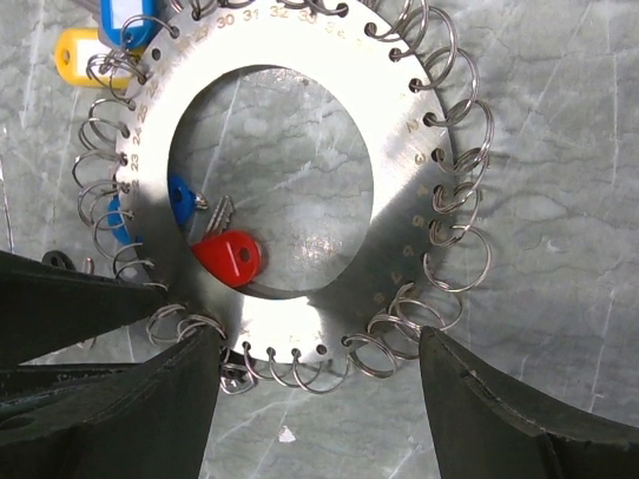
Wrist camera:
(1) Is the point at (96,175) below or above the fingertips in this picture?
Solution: Above
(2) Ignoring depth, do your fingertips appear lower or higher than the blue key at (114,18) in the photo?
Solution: Lower
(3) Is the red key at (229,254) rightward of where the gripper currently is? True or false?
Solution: False
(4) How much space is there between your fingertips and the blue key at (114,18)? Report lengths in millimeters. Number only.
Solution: 142
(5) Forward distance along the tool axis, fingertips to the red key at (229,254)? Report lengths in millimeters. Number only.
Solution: 45
